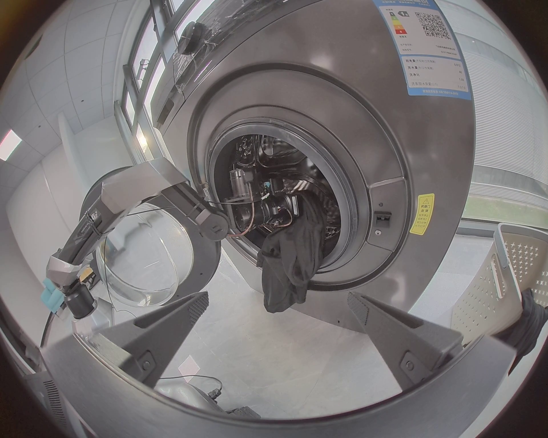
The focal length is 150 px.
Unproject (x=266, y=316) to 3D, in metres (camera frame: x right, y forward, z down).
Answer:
(-0.034, 0.546, 0.407)

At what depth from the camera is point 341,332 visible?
1.327 feet

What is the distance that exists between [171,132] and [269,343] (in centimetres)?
73.4

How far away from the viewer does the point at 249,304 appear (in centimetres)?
61.2

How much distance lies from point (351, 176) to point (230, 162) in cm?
26.8

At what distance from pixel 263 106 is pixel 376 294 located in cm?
36.9

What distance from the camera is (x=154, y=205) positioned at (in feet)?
1.006

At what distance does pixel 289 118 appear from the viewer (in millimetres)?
156

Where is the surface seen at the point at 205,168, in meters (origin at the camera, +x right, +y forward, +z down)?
(-0.159, 0.312, -0.114)

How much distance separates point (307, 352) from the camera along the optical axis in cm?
38.6

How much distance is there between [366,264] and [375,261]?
18mm

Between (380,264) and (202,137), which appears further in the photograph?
(202,137)

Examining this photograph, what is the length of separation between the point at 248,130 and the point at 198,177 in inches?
8.96

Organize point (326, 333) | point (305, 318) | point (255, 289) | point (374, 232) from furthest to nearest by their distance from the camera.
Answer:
point (255, 289) > point (305, 318) > point (326, 333) > point (374, 232)

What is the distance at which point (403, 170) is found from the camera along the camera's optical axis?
116 mm

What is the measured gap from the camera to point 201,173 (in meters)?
0.331

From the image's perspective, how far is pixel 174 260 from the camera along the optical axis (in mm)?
365

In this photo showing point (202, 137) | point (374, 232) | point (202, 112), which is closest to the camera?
point (374, 232)

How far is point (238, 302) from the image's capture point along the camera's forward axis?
2.093 feet

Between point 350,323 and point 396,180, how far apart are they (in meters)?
0.445

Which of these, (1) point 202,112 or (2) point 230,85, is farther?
(1) point 202,112

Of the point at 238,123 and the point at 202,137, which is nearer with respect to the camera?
the point at 238,123

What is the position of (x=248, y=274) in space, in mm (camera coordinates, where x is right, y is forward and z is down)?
(-101, 551, 220)
